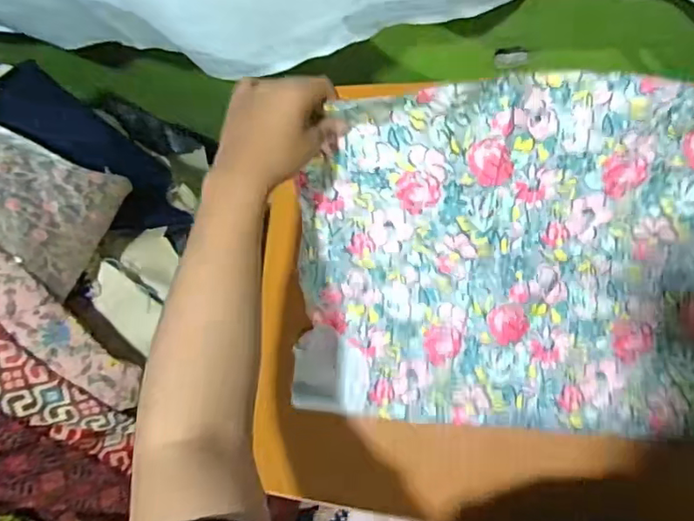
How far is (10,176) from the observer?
71.3 cm

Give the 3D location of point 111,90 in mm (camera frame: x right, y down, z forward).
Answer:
(-414, -308, 1108)

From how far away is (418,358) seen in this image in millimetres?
593

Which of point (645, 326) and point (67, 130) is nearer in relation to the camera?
point (645, 326)

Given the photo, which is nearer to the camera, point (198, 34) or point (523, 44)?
point (198, 34)

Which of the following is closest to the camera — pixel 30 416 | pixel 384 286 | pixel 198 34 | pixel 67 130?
pixel 384 286

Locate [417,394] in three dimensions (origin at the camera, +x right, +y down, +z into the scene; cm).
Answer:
(7.7, 14.2, 58.9)

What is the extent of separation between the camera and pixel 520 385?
1.824 feet

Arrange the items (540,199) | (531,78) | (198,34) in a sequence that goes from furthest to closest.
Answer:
1. (198,34)
2. (540,199)
3. (531,78)

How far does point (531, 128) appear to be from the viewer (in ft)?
1.618

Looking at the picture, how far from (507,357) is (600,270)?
13.2cm

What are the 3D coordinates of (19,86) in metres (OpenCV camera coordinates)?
(-0.413, -0.225, 0.814)

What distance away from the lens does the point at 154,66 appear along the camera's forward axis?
3.664 feet

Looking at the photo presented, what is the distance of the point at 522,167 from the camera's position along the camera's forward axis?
1.671ft

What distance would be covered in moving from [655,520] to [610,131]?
39.5 centimetres

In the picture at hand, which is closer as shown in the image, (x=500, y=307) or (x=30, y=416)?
(x=500, y=307)

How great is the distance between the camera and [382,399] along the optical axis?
1.958 ft

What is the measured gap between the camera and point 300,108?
0.450 m

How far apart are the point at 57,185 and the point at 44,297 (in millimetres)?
138

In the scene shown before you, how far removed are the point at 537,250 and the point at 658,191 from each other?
12.8cm

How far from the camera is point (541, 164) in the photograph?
19.95 inches

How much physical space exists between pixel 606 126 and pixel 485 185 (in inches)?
4.81

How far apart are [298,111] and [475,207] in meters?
0.187
